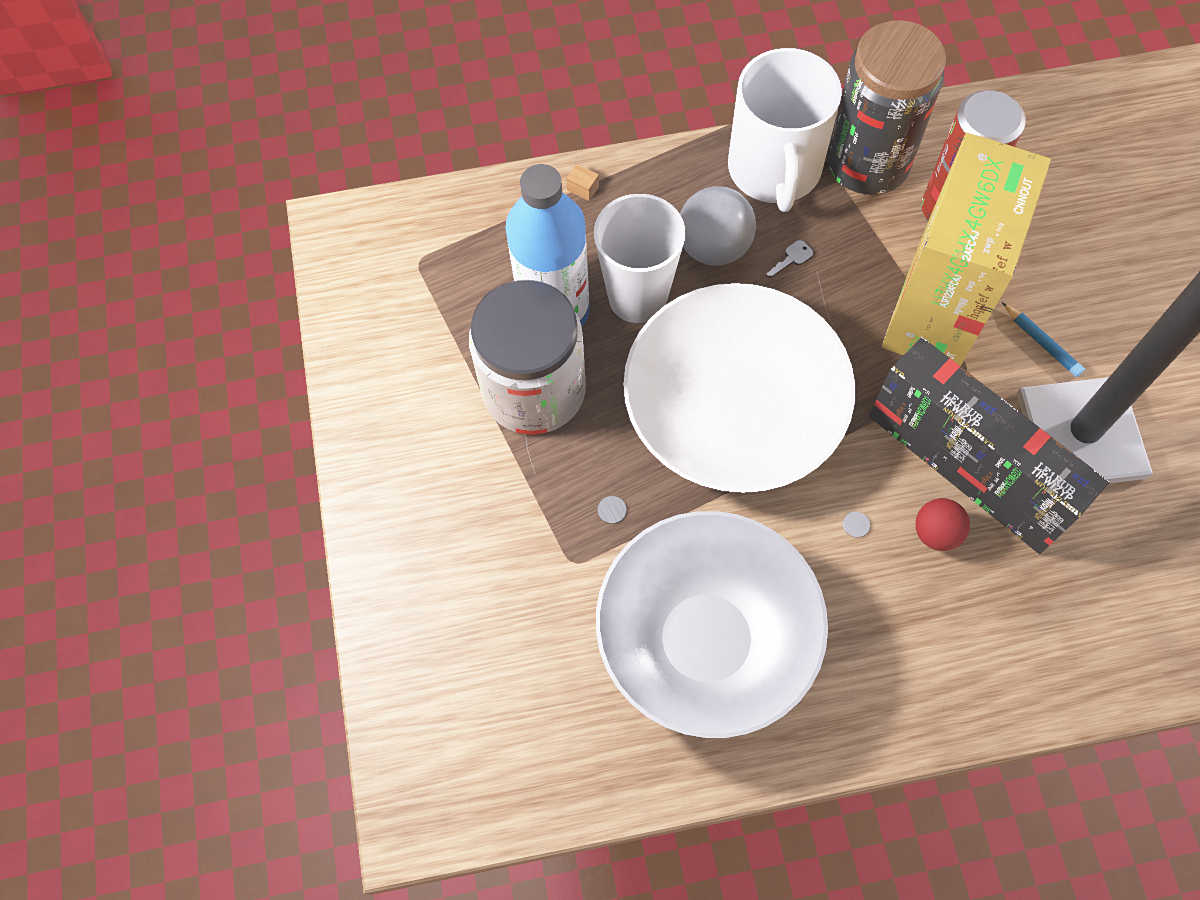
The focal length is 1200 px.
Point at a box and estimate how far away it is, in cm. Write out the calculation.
Location: (985, 446)
Edge pixels: (890, 370), (1076, 519)
Span in pixels = sqrt((1076 - 890)^2 + (519 - 370)^2) = 238 px
Real span: about 17.1 cm
Depth = focal length * real span / span in pixels = 1200 * 17.1 / 238 = 86.2 cm
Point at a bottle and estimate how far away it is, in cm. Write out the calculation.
Location: (549, 237)
Edge pixels: (509, 247), (585, 243)
Span in pixels = sqrt((585 - 509)^2 + (247 - 243)^2) = 76 px
Real span: about 5.7 cm
Depth = focal length * real span / span in pixels = 1200 * 5.7 / 76 = 90.0 cm
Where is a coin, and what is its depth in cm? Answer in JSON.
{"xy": [856, 524], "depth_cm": 95.7}
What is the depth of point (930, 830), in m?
1.586
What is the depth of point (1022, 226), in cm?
87.5
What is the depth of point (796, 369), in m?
0.998
